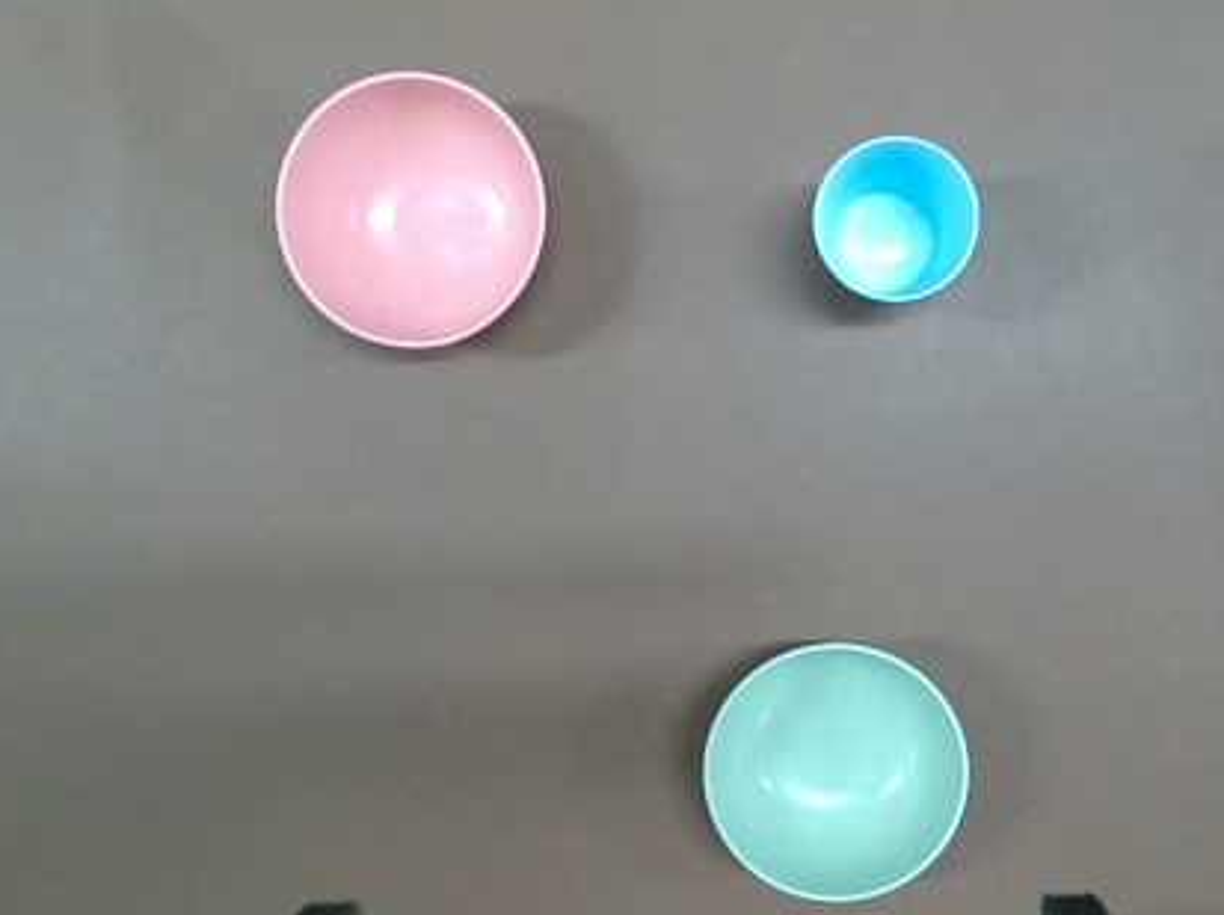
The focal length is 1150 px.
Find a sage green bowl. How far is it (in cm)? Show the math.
Location: (837, 771)
Opposite edges: (703, 772), (967, 772)
Apparent span = 967 − 703 = 264 px
True span ≈ 13.8 cm
Depth = focal length × true span ÷ apparent span = 1150 × 13.8 ÷ 264 = 60.1 cm
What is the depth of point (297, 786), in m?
0.643
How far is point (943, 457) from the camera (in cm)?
62.0
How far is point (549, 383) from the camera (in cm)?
62.2
